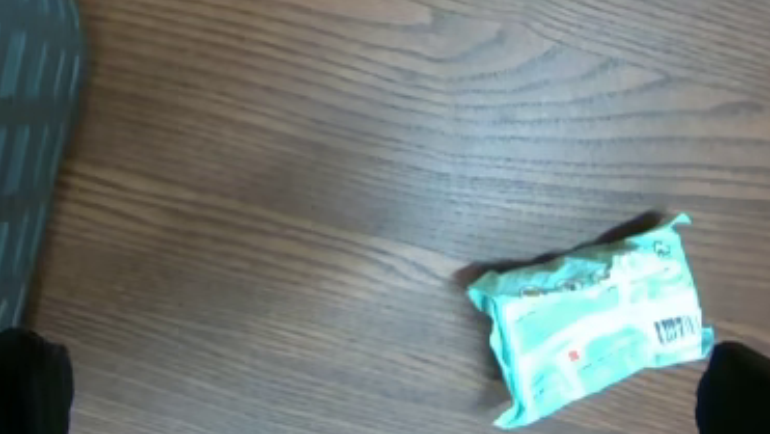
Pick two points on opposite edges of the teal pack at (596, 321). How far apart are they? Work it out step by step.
Actual size ≈ 10.7 cm
Edge pixels: (496, 352), (695, 292)
Size in the image = √((695 − 496)² + (352 − 292)²) = 208 px
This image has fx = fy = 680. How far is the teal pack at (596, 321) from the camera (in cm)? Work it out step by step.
Distance from the camera = focal length × actual size / size in the image = 680 × 10.7 / 208 = 35.0 cm
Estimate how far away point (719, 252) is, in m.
0.363
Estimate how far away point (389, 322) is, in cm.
35.3
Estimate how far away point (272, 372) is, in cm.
34.9
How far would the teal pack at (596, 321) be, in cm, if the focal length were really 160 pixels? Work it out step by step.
Distance from the camera = focal length × actual size / size in the image = 160 × 10.7 / 208 = 8.2 cm
